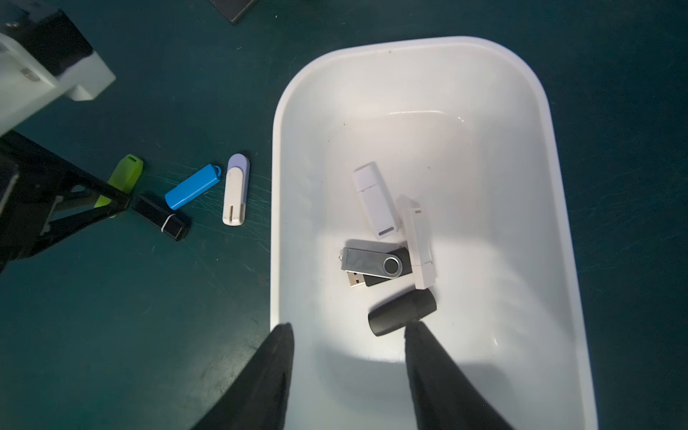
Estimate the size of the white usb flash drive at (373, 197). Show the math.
Physical size ≈ 6.0 cm
Edges: (361, 167), (389, 234)
Size in pixels = √((389 - 361)² + (234 - 167)²) = 73 px
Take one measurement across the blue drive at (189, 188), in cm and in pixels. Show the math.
Physical size ≈ 5.7 cm
Edges: (167, 203), (220, 168)
Size in pixels = √((220 - 167)² + (203 - 168)²) = 64 px
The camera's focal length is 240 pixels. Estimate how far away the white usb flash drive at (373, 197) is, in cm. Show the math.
Distance = focal length × physical size / size in pixels = 240 × 6.0 / 73 = 19.7 cm
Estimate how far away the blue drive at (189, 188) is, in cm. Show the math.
Distance = focal length × physical size / size in pixels = 240 × 5.7 / 64 = 21.4 cm
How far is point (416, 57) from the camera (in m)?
0.16
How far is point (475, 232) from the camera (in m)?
0.20
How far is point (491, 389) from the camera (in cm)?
17.8
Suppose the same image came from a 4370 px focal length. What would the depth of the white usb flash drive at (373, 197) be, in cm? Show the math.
Distance = focal length × physical size / size in pixels = 4370 × 6.0 / 73 = 359.2 cm
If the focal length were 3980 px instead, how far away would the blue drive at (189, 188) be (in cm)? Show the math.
Distance = focal length × physical size / size in pixels = 3980 × 5.7 / 64 = 354.5 cm
